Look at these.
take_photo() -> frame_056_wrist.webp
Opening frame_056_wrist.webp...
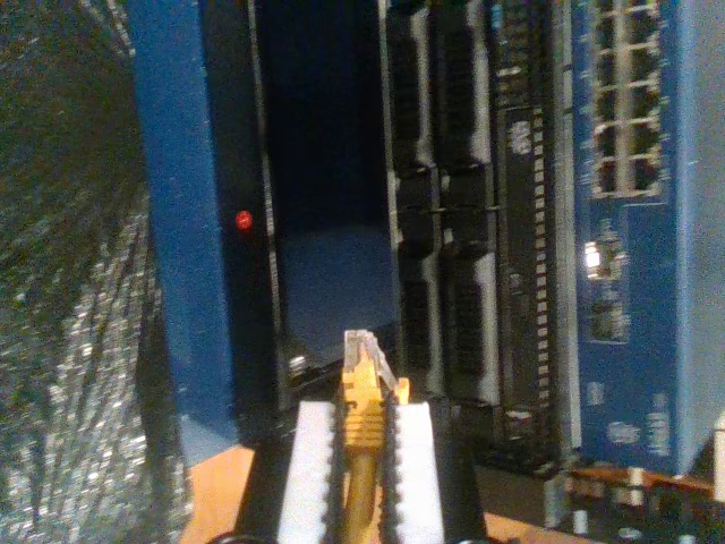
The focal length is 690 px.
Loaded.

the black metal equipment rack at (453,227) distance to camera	32 cm
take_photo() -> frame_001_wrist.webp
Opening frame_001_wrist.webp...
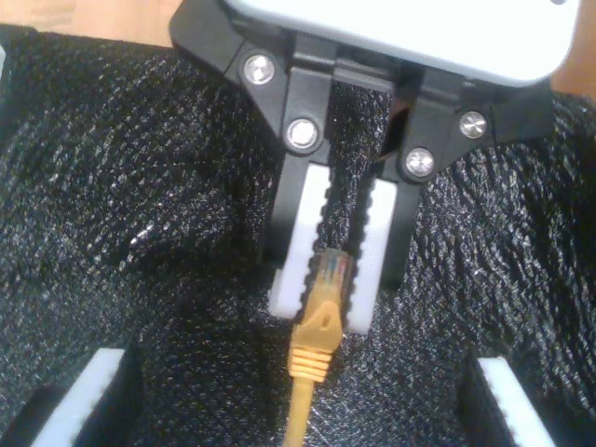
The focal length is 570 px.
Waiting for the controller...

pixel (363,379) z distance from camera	43 cm
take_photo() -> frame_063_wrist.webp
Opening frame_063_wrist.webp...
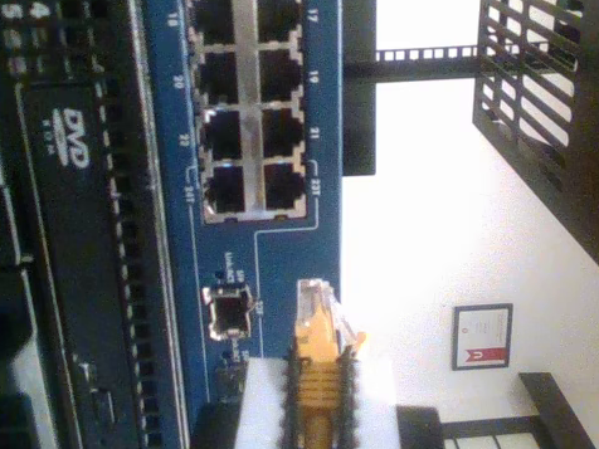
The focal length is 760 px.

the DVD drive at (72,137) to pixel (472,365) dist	364 cm
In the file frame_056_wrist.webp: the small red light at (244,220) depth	41 cm
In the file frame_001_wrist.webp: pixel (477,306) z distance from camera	46 cm
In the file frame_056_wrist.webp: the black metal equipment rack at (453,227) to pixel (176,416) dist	17 cm
